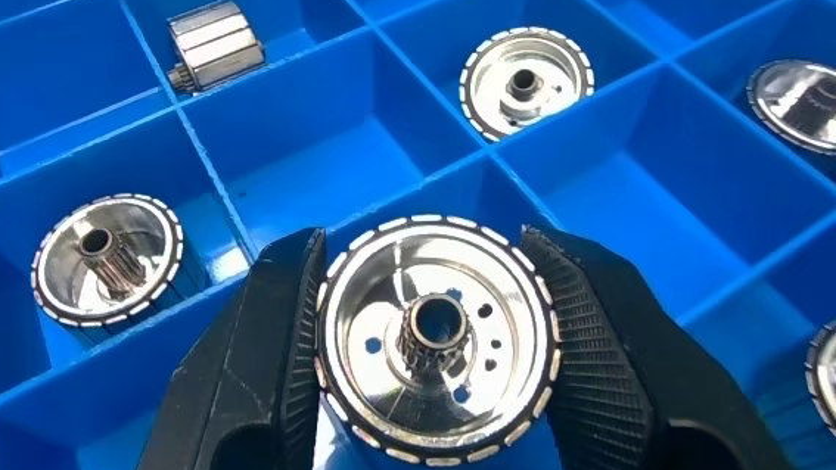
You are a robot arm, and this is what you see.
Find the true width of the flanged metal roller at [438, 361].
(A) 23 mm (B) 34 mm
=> B
